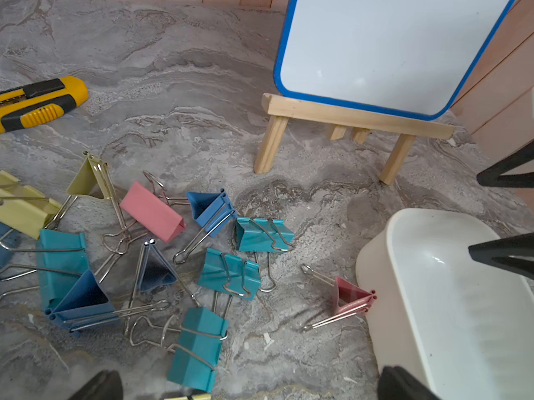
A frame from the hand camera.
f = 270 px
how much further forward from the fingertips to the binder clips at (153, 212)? 14.2 centimetres.
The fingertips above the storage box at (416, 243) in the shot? No.
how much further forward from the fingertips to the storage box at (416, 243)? 21.2 centimetres.
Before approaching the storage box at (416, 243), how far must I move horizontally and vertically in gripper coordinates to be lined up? Right 19.4 centimetres, down 7.6 centimetres.
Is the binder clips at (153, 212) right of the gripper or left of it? Left.
